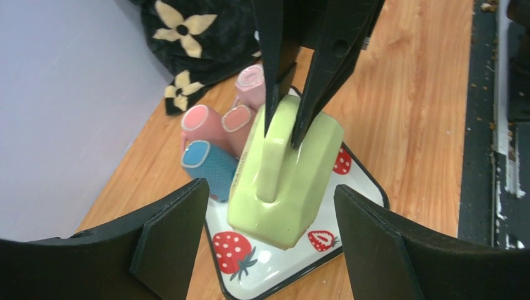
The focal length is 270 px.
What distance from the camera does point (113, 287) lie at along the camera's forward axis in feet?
0.210

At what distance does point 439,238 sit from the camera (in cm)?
7.6

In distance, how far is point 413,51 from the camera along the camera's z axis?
1.624 ft

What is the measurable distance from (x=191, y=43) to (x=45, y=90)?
12.51 inches

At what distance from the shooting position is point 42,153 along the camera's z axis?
543 mm

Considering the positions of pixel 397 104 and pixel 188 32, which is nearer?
pixel 397 104

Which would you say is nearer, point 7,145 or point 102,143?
point 7,145

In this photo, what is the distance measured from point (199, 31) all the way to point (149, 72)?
0.198 m

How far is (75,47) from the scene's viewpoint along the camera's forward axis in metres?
0.571

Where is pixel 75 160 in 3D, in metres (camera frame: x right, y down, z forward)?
(-0.432, 0.018, 0.593)

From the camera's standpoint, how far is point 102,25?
61.1cm

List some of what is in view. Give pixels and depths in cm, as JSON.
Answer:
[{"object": "handle", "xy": [276, 157], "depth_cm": 18.0}]

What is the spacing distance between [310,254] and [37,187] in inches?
21.94

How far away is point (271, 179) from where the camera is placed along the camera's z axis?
0.620ft

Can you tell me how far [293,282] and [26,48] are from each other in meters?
0.633

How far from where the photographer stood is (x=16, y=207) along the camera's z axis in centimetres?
51.7

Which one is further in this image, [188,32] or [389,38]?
[188,32]

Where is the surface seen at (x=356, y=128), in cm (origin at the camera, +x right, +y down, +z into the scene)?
(14.8, -4.1, 45.5)
